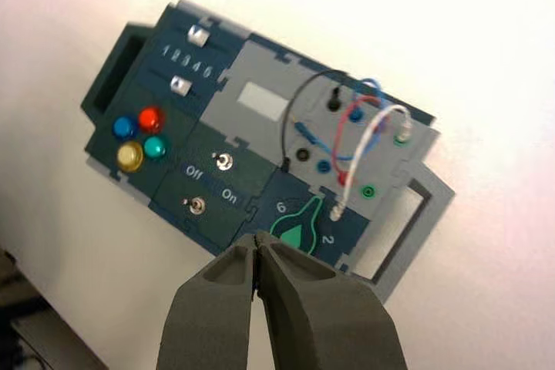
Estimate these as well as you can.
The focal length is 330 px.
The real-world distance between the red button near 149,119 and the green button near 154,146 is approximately 3 cm.
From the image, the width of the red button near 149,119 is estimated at 3 cm.
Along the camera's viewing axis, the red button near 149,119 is 36 cm out.
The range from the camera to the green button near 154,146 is 35 cm.
